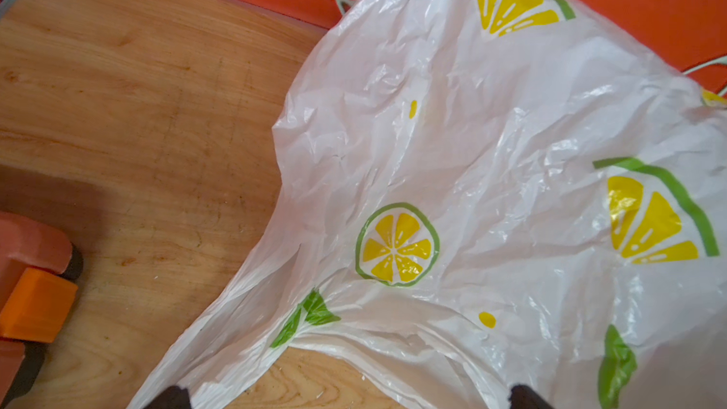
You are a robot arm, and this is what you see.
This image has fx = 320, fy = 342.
Point to the bag, then give the depth in millimetres. Answer in JSON. -> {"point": [483, 138], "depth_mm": 194}
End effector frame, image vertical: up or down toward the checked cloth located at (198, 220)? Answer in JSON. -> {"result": null}
